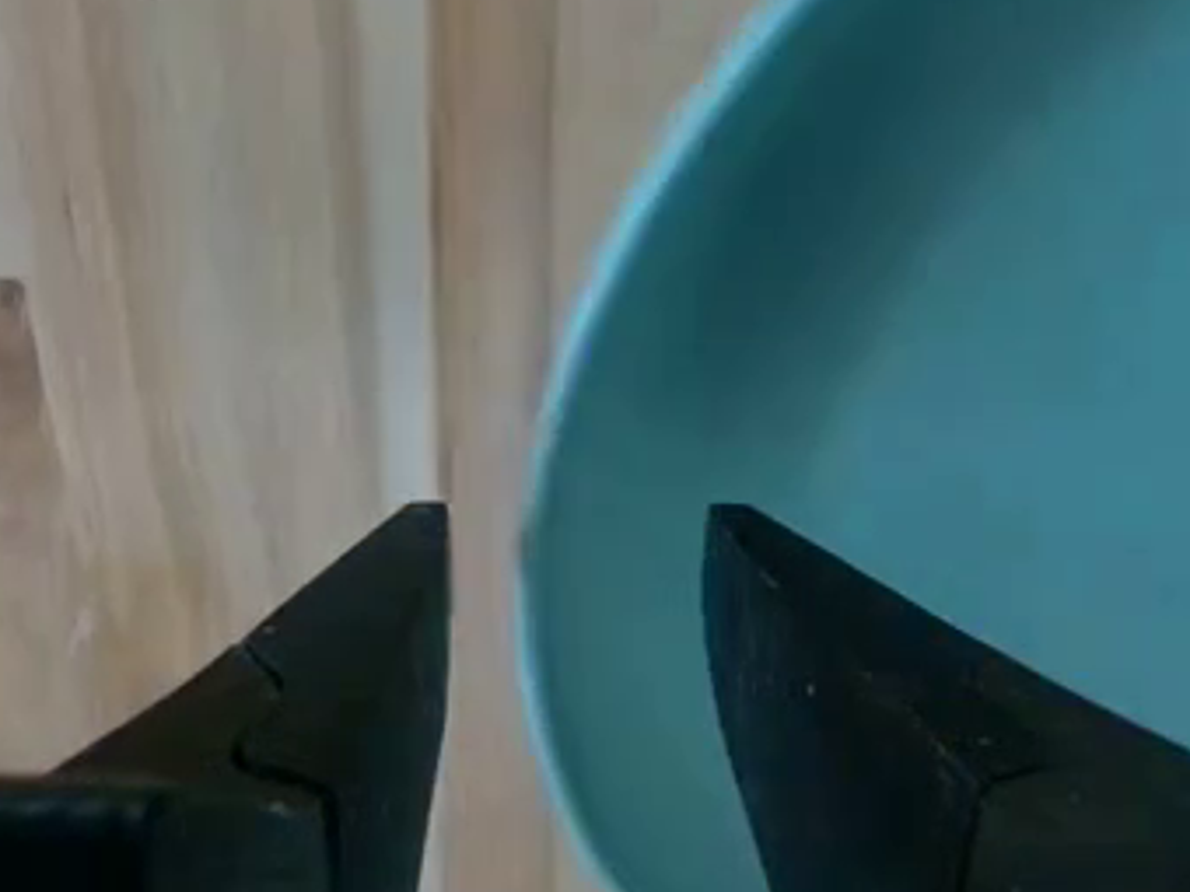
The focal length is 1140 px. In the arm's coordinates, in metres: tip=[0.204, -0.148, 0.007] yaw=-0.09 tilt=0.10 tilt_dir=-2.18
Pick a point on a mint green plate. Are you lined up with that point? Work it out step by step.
Mint green plate: at (1111, 316)
Spot straight below the gripper: (590, 517)
Gap right in the image ≈ 0.055 m
Gap up in the image ≈ 0.017 m
Image right, in the arm's axes = (cos(yaw), sin(yaw)) = (cos(-0.09), sin(-0.09)) = (0.996, -0.090)
Image up, in the arm's axes = (-sin(yaw), cos(yaw)) = (0.090, 0.996)
Move = gap right × image right + gap up × image up = 0.055 × (0.996, -0.090) + 0.017 × (0.090, 0.996) = (0.056, 0.012) m
Target = tip + move = (0.204, -0.148) + (0.056, 0.012) = (0.260, -0.136) m
Length of the move = √(0.056² + 0.012²) = 0.057 m
Lined up (within 0.02 m)? 0.057 ≥ 0.02, so no
